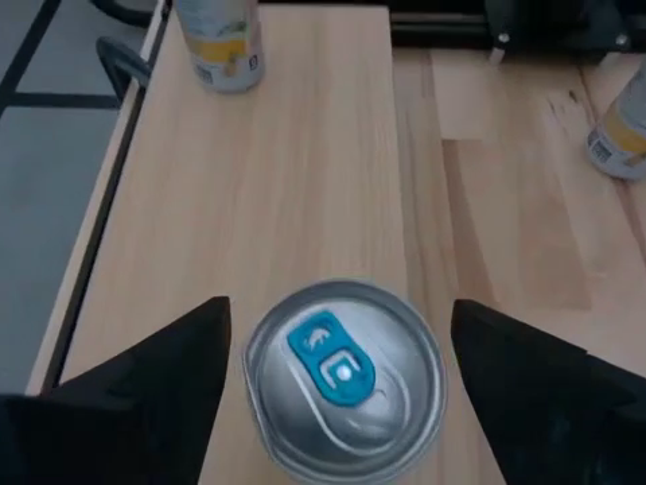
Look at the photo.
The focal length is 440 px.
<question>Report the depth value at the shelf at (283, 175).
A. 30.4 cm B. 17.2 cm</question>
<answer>A. 30.4 cm</answer>
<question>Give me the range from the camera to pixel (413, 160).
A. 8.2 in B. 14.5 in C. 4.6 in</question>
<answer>B. 14.5 in</answer>
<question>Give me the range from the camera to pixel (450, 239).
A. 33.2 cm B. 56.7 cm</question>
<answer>A. 33.2 cm</answer>
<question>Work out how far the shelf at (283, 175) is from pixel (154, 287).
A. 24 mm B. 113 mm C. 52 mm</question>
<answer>B. 113 mm</answer>
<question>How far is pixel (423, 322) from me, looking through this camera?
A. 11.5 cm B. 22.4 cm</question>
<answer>A. 11.5 cm</answer>
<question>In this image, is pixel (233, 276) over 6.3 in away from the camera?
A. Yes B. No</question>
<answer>A. Yes</answer>
